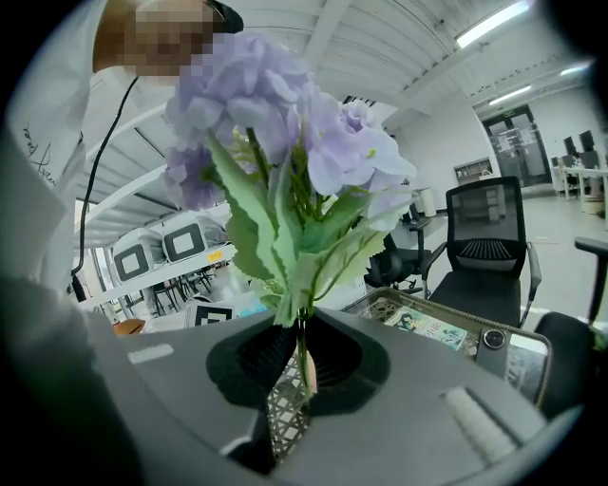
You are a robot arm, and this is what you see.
Estimate how far from the lens the spot at pixel <417, 161> is. -> 2.42 metres
Which is farther away in this picture, the spot at pixel <403, 303> or the spot at pixel <362, 289>? -> The spot at pixel <362, 289>
Please report the distance between the lens and the spot at pixel <351, 298>. -> 0.67 metres
